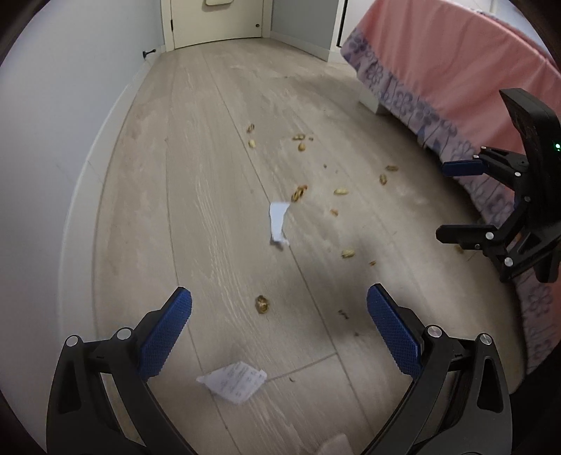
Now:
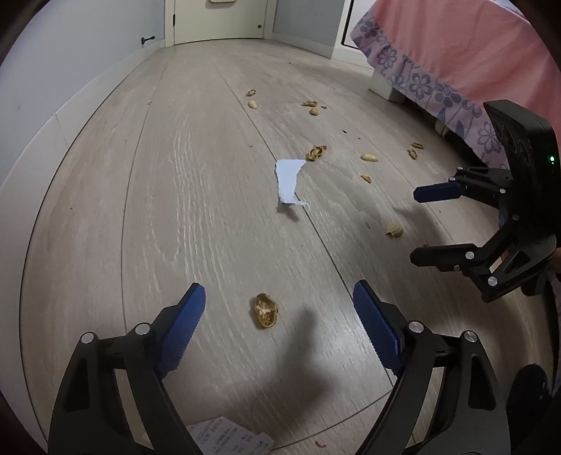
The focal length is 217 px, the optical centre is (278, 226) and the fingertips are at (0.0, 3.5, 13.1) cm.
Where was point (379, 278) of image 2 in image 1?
[332, 286]
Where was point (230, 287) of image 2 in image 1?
[243, 292]
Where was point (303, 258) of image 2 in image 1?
[284, 274]
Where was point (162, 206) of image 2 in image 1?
[198, 243]
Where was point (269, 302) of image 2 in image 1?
[265, 299]
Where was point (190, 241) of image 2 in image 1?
[220, 266]
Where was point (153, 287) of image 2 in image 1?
[201, 295]
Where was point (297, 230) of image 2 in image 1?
[282, 256]
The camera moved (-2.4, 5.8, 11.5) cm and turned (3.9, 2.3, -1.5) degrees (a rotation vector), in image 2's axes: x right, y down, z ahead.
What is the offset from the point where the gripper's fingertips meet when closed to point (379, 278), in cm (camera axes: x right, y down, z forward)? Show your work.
Same point in image 1: (332, 286)
Lens distortion: too large to triangulate
Depth by eye ~ 15.7 cm
Right of the camera ~ 8.1 cm
Down from the camera ~ 4.1 cm
From the fingertips = (right, down, depth) - fingertips = (8.1, 4.1, 15.7) - (0.0, 3.5, 13.1) = (8.1, 0.6, 2.6) cm
Between the fingers? no
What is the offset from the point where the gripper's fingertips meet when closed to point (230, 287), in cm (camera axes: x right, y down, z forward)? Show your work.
Same point in image 1: (243, 292)
Lens distortion: too large to triangulate
Depth by eye ~ 14.0 cm
Right of the camera ~ -3.3 cm
Down from the camera ~ 4.1 cm
From the fingertips = (right, down, depth) - fingertips = (-3.3, 4.1, 14.0) - (0.0, 3.5, 13.1) = (-3.3, 0.6, 0.9) cm
Between the fingers? maybe
